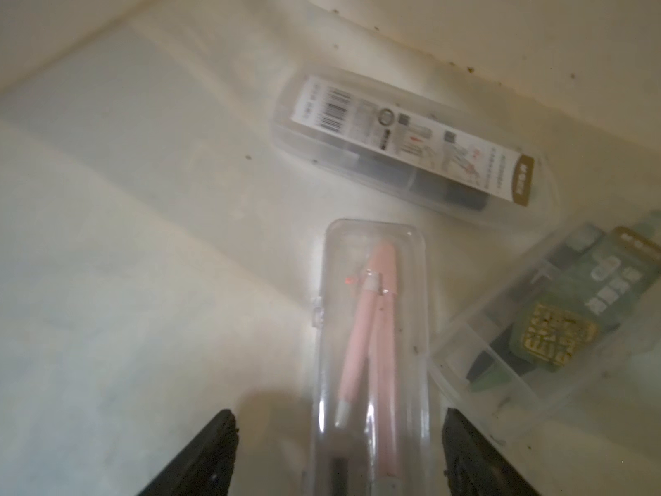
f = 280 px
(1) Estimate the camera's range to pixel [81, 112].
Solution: Pixel [81, 112] sits about 0.131 m away.
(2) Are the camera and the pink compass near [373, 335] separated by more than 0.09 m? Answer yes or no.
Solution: yes
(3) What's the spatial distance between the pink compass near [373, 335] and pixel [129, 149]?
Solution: Roughly 0.132 m in a straight line.
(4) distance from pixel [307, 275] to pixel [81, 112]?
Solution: Close to 0.124 m.
